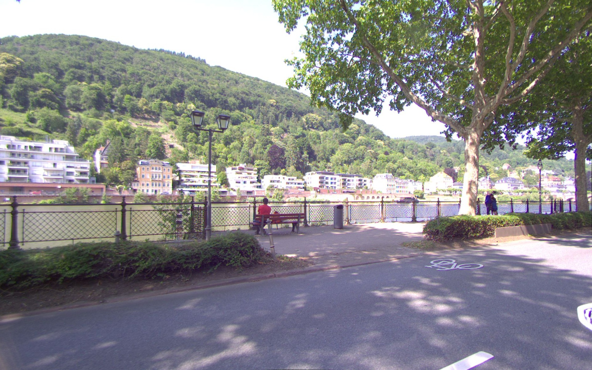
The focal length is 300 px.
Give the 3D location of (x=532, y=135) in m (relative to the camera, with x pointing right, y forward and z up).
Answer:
(25.64, 33.20, 5.44)

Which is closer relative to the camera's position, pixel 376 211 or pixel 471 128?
pixel 471 128

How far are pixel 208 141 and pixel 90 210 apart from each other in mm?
3627

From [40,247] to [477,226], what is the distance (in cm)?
1280

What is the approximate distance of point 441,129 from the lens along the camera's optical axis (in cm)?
2591

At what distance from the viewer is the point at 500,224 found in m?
11.1

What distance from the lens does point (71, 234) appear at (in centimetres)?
790

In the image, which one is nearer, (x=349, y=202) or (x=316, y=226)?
(x=316, y=226)

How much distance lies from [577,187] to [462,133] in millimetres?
13980

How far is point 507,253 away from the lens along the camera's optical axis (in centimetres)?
775

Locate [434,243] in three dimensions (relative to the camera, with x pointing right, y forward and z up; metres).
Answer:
(4.05, 9.00, -1.59)

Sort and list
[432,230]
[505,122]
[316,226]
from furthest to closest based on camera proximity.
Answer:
[505,122]
[316,226]
[432,230]

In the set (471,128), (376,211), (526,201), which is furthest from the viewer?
(526,201)

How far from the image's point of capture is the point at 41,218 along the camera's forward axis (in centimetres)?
754

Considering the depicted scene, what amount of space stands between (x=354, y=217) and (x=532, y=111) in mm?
20122

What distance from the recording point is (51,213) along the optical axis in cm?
762

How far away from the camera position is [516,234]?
1123 cm

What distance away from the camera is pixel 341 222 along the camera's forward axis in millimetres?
14860

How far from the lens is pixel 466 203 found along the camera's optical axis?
13707mm

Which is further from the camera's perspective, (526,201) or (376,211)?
(526,201)

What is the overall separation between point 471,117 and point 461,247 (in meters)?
7.57

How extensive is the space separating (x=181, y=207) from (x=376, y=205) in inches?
412

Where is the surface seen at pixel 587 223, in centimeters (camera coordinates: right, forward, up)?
(1467, 1541, -176)
